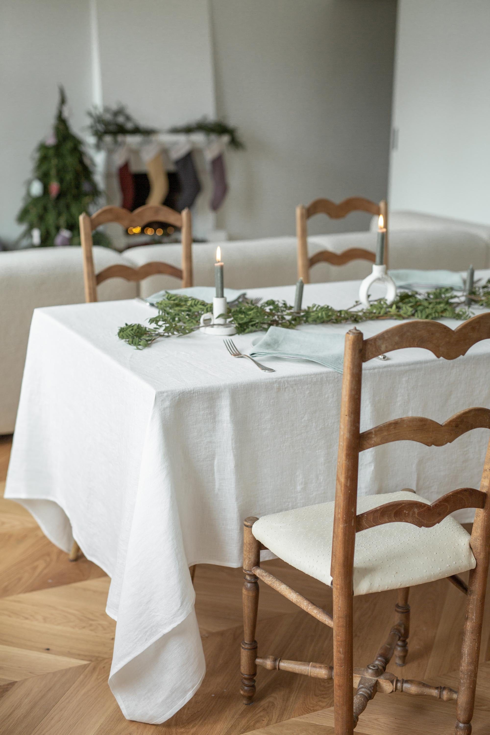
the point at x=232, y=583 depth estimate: 10.0 ft
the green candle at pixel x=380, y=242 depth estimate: 9.7 ft
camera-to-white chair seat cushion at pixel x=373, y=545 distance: 7.7 ft
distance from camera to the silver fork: 8.5 ft
